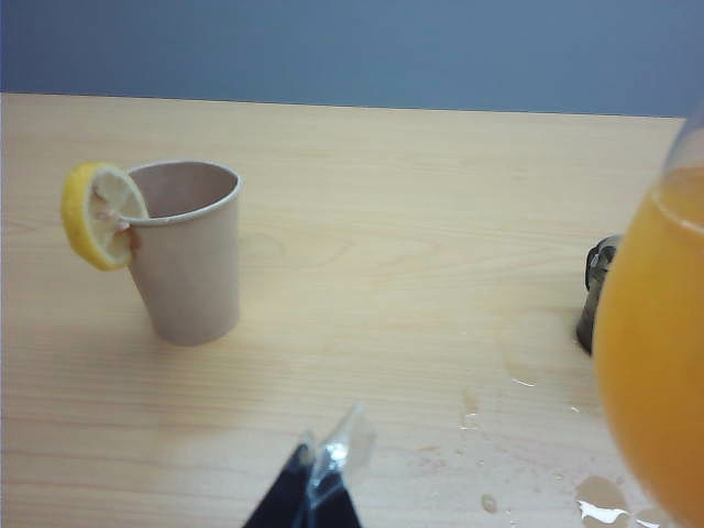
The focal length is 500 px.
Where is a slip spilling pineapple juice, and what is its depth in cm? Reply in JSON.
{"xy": [639, 340], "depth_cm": 10.1}
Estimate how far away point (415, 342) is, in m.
0.31
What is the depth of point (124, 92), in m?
0.73
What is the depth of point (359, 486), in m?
0.23
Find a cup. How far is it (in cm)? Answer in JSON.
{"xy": [184, 263], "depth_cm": 26.9}
